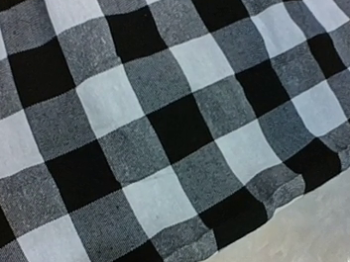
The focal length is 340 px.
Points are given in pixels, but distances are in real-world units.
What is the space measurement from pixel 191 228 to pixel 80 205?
2.89 inches

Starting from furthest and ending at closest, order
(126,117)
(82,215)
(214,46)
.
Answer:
(214,46)
(126,117)
(82,215)

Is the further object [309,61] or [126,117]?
[309,61]

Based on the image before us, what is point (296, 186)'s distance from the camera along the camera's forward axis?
0.225 m

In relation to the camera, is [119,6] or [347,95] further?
[347,95]

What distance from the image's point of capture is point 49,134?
214mm

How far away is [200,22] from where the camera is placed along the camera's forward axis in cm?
25.8

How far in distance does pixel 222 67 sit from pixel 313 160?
99mm

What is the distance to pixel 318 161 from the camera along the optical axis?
0.238 meters

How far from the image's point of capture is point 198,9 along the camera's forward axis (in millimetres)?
259

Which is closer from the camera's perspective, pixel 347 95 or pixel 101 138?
pixel 101 138

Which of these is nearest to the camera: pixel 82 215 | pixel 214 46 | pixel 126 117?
pixel 82 215

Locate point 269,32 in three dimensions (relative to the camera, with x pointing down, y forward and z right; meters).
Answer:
(-0.083, 0.265, 0.077)

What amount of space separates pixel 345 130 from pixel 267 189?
0.098 meters

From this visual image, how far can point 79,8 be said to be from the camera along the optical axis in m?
0.225

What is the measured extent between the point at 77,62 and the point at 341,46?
235 mm

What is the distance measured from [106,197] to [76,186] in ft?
0.068

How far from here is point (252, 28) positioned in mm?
265

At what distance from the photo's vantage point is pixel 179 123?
23.7cm

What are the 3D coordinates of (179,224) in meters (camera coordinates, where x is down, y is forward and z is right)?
(0.060, 0.214, 0.003)

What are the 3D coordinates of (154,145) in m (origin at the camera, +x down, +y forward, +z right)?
(0.010, 0.229, -0.014)

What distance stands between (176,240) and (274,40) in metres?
0.177

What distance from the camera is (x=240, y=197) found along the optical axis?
0.750 ft
